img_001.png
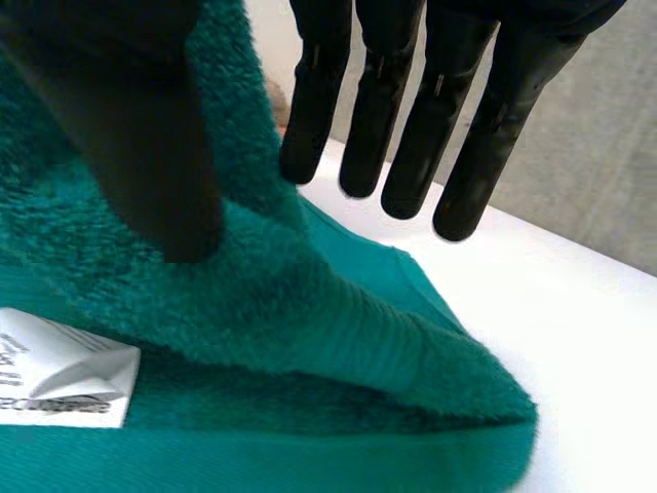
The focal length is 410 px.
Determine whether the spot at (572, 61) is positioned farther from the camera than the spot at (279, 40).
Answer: Nope.
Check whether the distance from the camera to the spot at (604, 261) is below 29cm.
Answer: Nope.
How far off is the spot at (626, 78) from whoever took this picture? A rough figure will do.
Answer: 46cm.
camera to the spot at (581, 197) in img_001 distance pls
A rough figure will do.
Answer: 50cm.
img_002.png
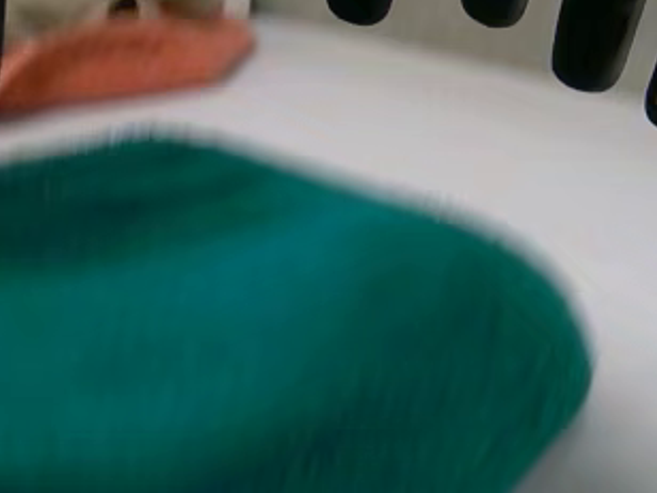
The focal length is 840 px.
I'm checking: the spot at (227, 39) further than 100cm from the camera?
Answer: Nope.
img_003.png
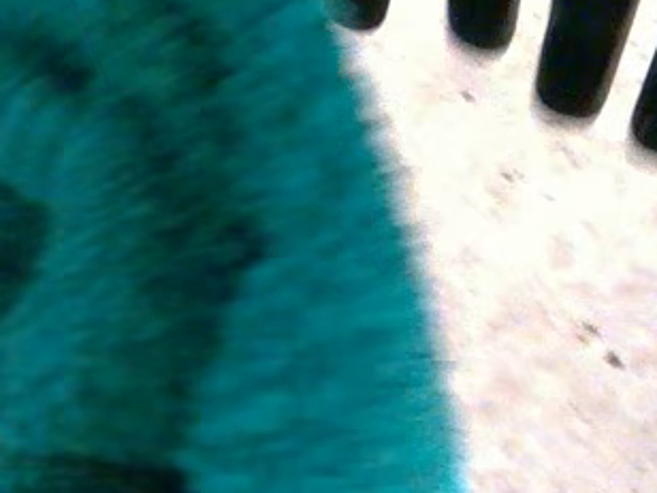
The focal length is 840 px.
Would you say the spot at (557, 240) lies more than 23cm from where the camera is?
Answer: Yep.
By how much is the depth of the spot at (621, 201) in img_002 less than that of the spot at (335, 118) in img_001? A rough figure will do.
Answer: 43cm.
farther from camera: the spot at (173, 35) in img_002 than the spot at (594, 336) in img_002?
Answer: Yep.
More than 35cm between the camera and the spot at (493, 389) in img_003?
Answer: Yep.
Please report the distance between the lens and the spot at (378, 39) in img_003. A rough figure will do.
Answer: 57cm.
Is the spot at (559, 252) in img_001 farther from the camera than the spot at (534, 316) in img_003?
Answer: Nope.
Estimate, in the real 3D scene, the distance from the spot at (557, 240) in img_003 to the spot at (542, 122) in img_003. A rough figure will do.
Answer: 8cm.
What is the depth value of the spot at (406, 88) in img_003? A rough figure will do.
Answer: 56cm.
